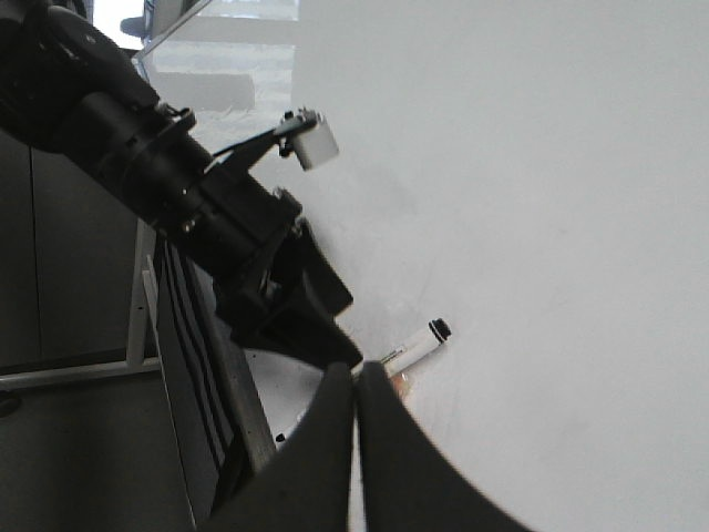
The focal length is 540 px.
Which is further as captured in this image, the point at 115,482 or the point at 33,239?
the point at 115,482

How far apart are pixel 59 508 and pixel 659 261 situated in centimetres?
124.8

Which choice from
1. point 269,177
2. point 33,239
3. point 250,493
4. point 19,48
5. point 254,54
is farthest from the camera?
point 33,239

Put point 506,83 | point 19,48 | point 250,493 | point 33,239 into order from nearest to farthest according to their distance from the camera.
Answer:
point 250,493
point 19,48
point 506,83
point 33,239

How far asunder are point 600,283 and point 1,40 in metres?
0.351

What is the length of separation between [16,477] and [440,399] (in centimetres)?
118.3

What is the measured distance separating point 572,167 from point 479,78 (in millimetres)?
130

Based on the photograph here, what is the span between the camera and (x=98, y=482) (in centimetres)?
118.4

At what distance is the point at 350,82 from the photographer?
21.34 inches

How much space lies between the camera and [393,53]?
0.530 meters

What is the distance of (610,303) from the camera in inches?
12.49

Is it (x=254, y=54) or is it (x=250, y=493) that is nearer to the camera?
(x=250, y=493)

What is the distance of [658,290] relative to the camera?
1.011 feet

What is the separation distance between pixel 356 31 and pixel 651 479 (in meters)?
0.488

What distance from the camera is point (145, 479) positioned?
47.76 inches

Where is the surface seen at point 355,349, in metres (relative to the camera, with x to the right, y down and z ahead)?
(-0.002, 0.056, 0.317)

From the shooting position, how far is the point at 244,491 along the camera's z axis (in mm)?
70

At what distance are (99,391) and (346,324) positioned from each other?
3.799 ft

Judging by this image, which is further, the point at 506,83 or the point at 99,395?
the point at 99,395

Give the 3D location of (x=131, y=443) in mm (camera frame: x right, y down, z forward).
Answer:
(-525, 437, 1264)

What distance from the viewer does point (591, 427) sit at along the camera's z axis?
29.1 centimetres

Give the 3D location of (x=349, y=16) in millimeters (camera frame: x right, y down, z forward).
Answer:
(-10, -262, 599)

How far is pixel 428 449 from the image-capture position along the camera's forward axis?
8.1 centimetres
